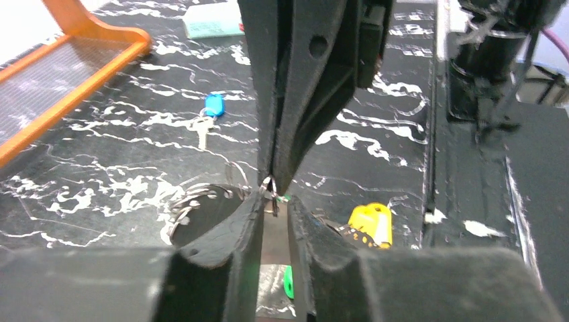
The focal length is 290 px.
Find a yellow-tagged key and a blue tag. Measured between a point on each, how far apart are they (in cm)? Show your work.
Yellow-tagged key: at (370, 218), depth ≈ 23.6 cm
Blue tag: at (214, 110), depth ≈ 35.9 cm
Offset across the image ≈ 19.0 cm
Depth offset = 35.9 - 23.6 = 12.3 cm
Straight-line distance = √(offset across the image² + depth offset²) = √(19.0² + 12.3²) = 22.6 cm
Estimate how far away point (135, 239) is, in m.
0.26
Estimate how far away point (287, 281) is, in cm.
21.7
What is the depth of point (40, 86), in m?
0.43
